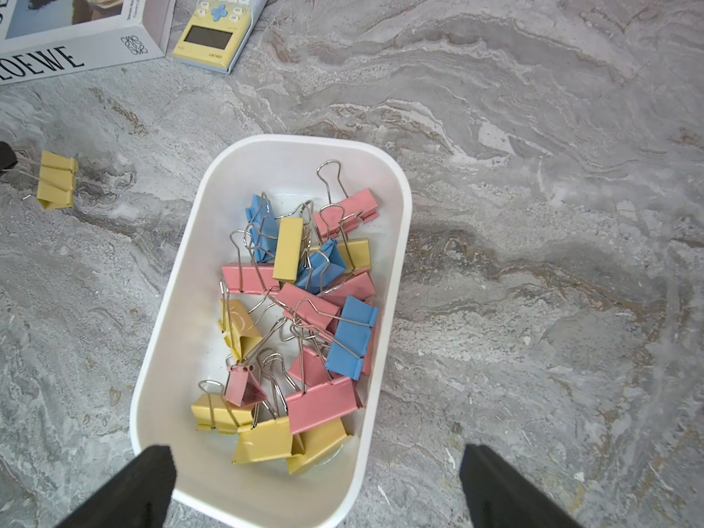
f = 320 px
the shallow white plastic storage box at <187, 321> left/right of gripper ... left
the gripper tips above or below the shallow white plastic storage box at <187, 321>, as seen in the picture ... below
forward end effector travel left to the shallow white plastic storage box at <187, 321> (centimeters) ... 15.2
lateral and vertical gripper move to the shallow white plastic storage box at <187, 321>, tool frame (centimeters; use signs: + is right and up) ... -10.8, -5.3
